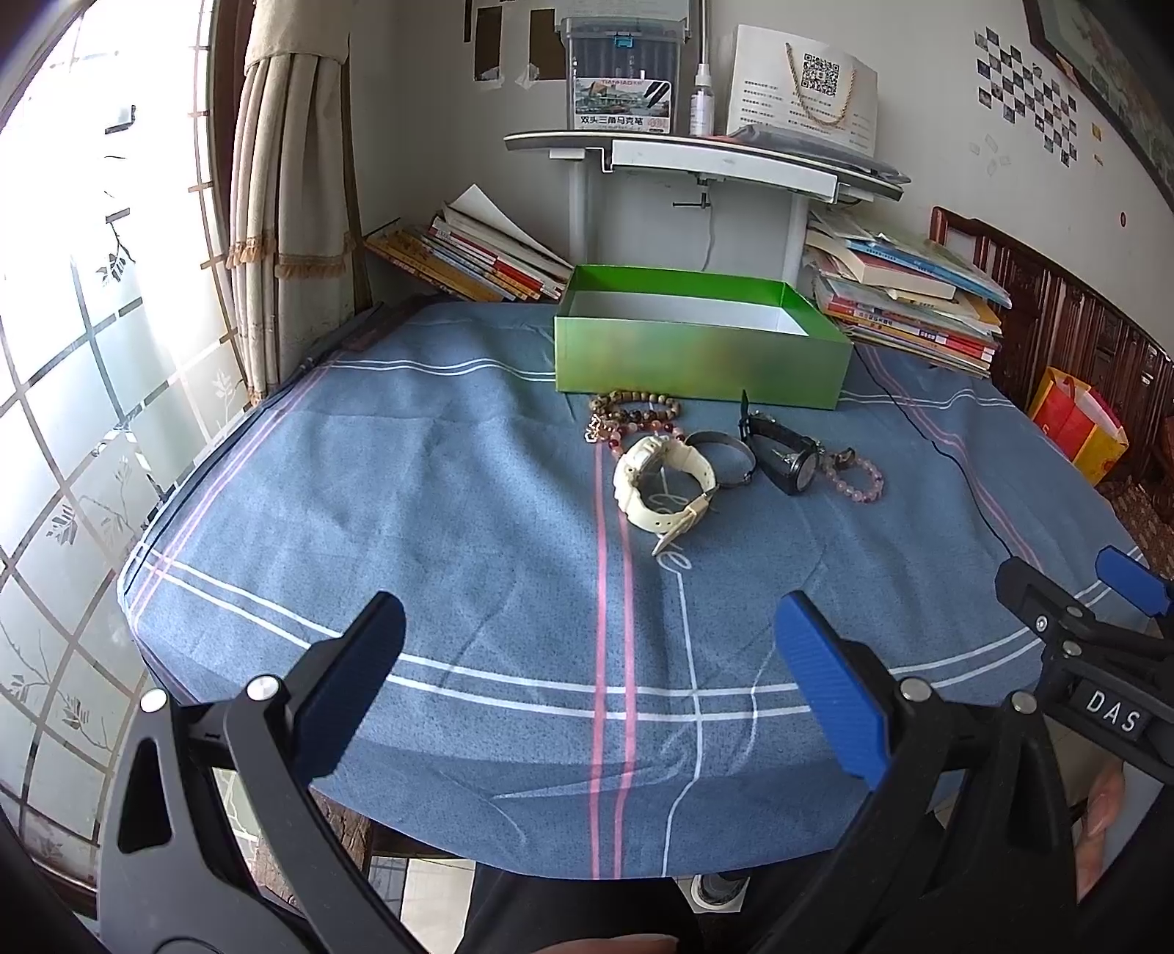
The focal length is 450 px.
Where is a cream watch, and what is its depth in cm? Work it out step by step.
Position in the image: (654, 452)
Edge pixels: (630, 448), (694, 525)
Size in pixels = √((694 − 630)² + (525 − 448)²) = 100 px
Physical size ≈ 6.1 cm
Depth = focal length × physical size / size in pixels = 450 × 6.1 / 100 = 27.4 cm
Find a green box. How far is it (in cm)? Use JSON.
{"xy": [629, 329], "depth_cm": 36.6}
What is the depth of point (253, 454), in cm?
33.3
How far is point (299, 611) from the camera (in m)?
0.215
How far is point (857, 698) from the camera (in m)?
0.063
